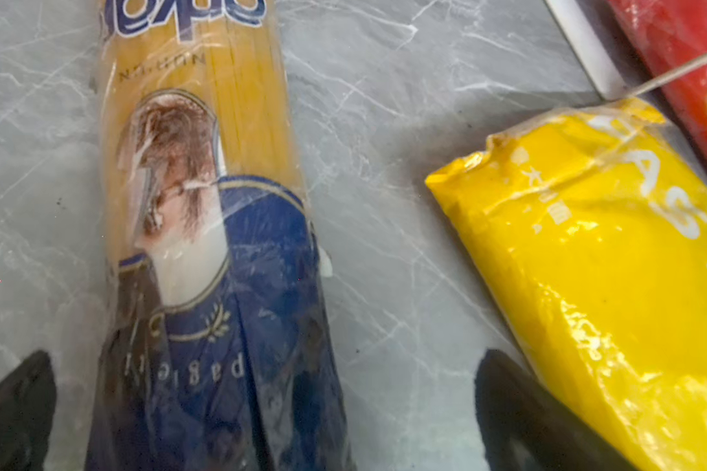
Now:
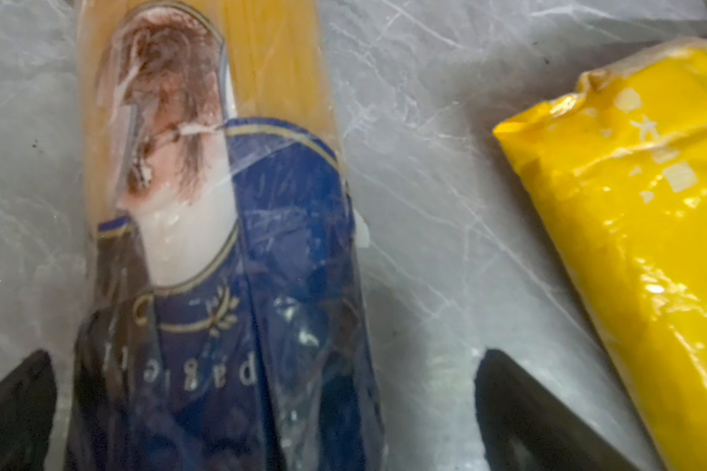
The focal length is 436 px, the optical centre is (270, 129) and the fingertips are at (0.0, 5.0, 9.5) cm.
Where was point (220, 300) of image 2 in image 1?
[216, 314]
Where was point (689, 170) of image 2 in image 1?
[565, 207]
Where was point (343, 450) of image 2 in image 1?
[311, 427]
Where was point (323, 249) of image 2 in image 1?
[293, 274]
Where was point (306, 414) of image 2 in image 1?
[282, 399]
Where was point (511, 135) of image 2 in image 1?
[438, 184]
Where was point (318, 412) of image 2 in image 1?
[291, 398]
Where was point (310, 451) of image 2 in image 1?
[286, 427]
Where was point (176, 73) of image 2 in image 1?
[180, 143]
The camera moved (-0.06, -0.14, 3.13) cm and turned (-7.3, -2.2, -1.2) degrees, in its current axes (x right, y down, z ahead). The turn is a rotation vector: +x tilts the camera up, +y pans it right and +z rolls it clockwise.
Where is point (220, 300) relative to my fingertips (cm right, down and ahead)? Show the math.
Same point in image 1: (216, 314)
Lens distortion: small, but non-square pixels can throw off triangulation
Estimated depth ≈ 8.3 cm
Right of the camera ≈ -0.9 cm
Down from the camera ≈ 3.1 cm
Offset = (right, down, depth) - fingertips = (-0.9, 3.1, 8.3) - (0.0, 5.0, 9.5) = (-0.9, -1.9, -1.2) cm
Would the fingertips close on that exact spot? no
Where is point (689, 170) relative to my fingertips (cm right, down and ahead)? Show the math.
Same point in image 1: (565, 207)
Lens distortion: small
With the camera's turn undone = (565, 207) rotated by (7.3, 2.2, 1.2) degrees = (584, 158)
Disparity in x = 584 - 689 = -105 px
Pixels from centre = 584 - 270 = 314 px
Depth = (focal length · move right - pixels from centre · move ahead) / disparity = (436 · (-0.06) - 314 · 3.13) / (-105) = (-26.16 - 982.82) / (-105) = -1008.98 / (-105) = 9.6 cm
Right of the camera = (x - centre x) · depth / focal length = (689 - 270) · 9.6 / 436 = 9.2 cm
Down from the camera = (y - centre y) · depth / focal length = (170 - 129) · 9.6 / 436 = 0.9 cm
Offset = (right, down, depth) - fingertips = (9.2, 0.9, 9.6) - (0.0, 5.0, 9.5) = (9.2, -4.1, 0.1) cm
Would the fingertips close on that exact spot? no
